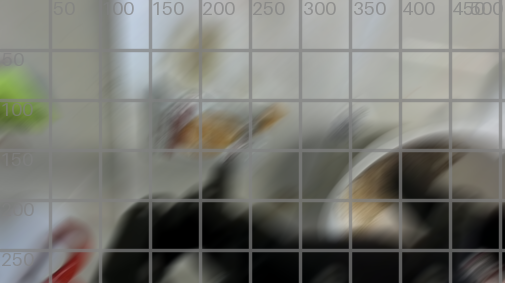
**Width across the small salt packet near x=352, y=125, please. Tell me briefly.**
To grasp the small salt packet near x=352, y=125, the gripper must open about 26 mm.

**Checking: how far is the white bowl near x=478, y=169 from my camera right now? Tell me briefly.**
The white bowl near x=478, y=169 appears at a camera distance of 247 mm.

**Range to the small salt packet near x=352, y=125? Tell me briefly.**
The small salt packet near x=352, y=125 sits 254 mm from the camera.

